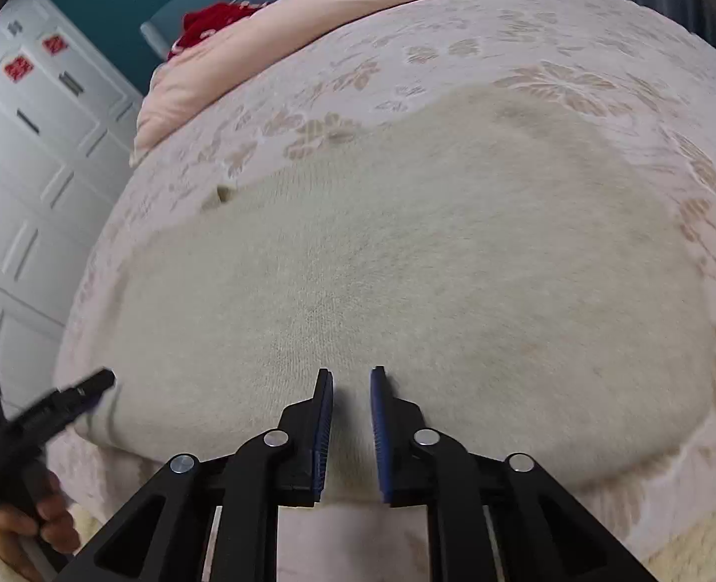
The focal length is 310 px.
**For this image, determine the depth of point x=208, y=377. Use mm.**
169

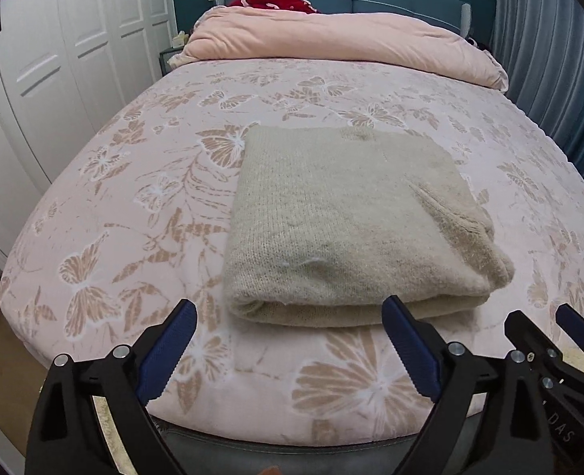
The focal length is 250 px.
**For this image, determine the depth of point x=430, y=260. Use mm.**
162

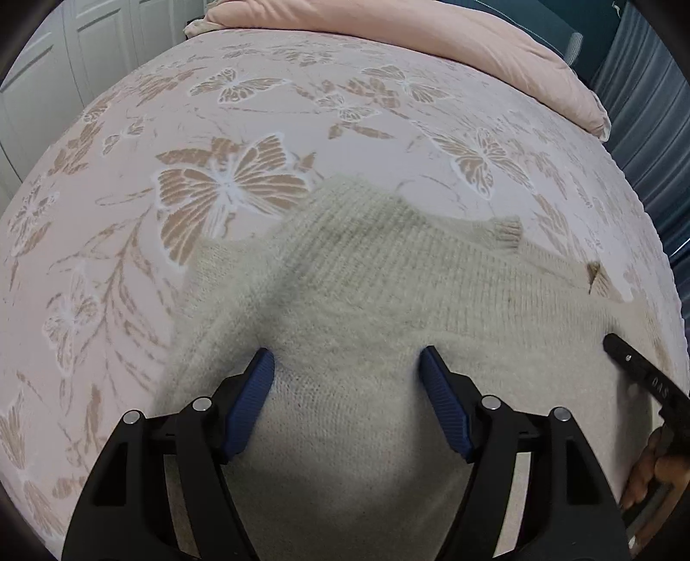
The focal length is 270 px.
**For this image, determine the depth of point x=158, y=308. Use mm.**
123

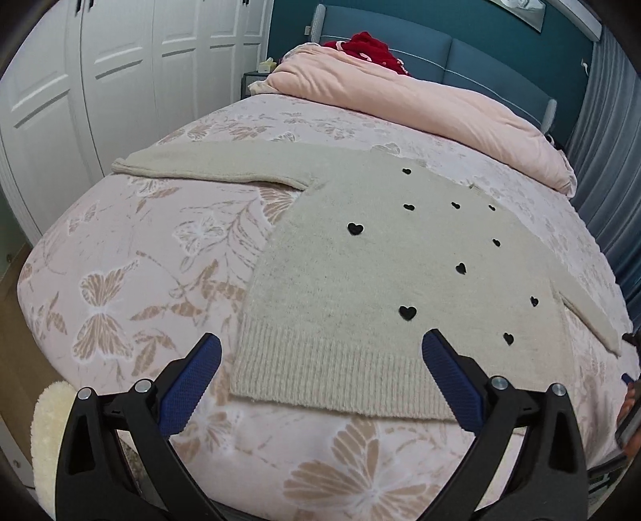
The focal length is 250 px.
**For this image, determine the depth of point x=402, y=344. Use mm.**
221

